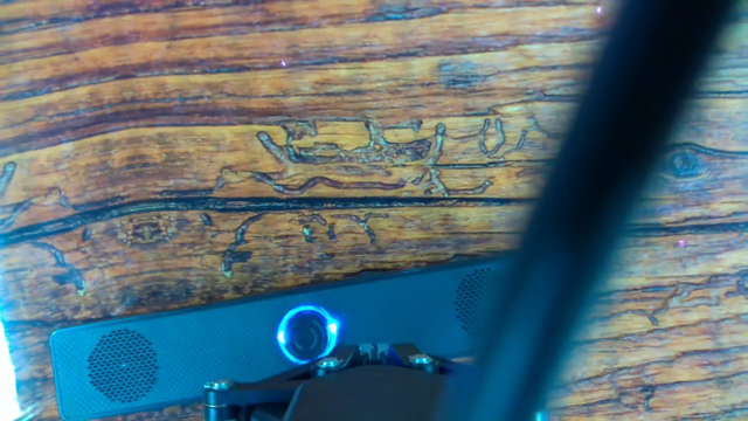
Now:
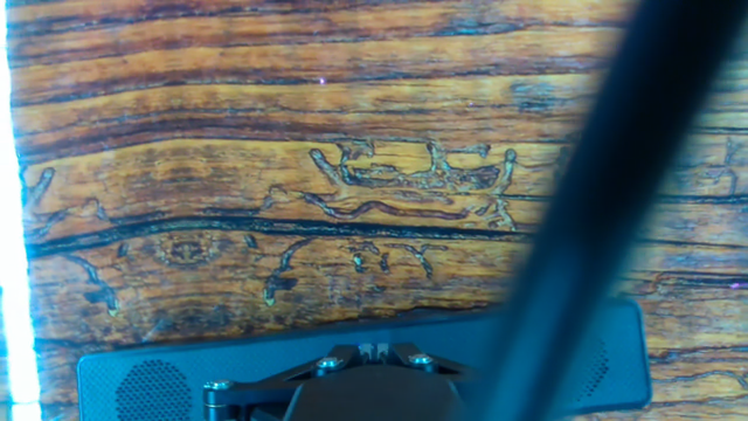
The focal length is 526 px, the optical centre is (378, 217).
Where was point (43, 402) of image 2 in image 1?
[20, 379]
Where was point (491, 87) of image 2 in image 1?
[420, 67]
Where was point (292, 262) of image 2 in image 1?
[246, 236]
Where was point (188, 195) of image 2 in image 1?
[145, 180]
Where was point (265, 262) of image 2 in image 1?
[221, 238]
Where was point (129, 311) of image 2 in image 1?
[96, 290]
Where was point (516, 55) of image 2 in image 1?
[440, 37]
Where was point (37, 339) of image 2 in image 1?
[10, 322]
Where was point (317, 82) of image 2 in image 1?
[259, 69]
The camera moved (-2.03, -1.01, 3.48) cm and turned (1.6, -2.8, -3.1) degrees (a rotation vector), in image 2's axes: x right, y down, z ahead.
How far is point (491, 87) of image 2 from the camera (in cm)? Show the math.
In image 1: (420, 67)
Lens distortion: small
Corrected for the turn = (420, 67) rotated by (-1.6, 2.8, 3.1) degrees = (453, 85)
Disparity in x = 453 - 491 = -38 px
Pixels from centre = 453 - 378 = 75 px
Depth = (focal length * move right - pixels from centre * move ahead) / disparity = (526 * (-2.03) - 75 * 3.48) / (-38) = (-1067.78 - 261) / (-38) = -1328.78 / (-38) = 35.0 cm
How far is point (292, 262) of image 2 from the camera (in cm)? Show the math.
In image 1: (246, 236)
Lens distortion: small
Corrected for the turn = (246, 236) rotated by (-1.6, 2.8, 3.1) degrees = (272, 244)
Disparity in x = 272 - 292 = -20 px
Pixels from centre = 272 - 378 = -106 px
Depth = (focal length * move right - pixels from centre * move ahead) / disparity = (526 * (-2.03) - (-106) * 3.48) / (-20) = (-1067.78 - (-368.88)) / (-20) = -698.9 / (-20) = 34.9 cm
